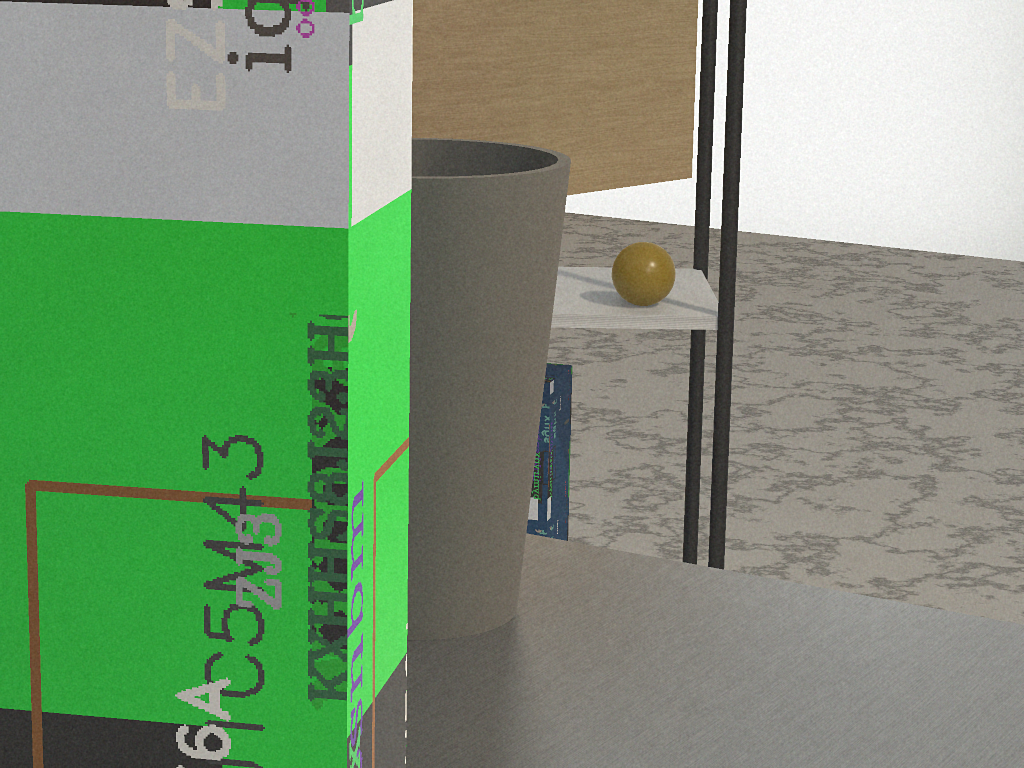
In this image, the depth of the point at 401,508 is roughly 0.356 m.
Between the point at 829,371 and the point at 561,335, the distance is 0.510 m.
The camera depth at the point at 428,129 is 5.497 m.
Relative to the point at 417,346, the point at 829,371 is further back by 3.463 m.
In this photo, of the point at 561,335 and the point at 414,507, the one closer to the camera is the point at 414,507.
The z-distance from the camera to the point at 302,430 is 0.322 m.
Going straight from the point at 401,508 to the point at 428,129 covers 5.179 m.
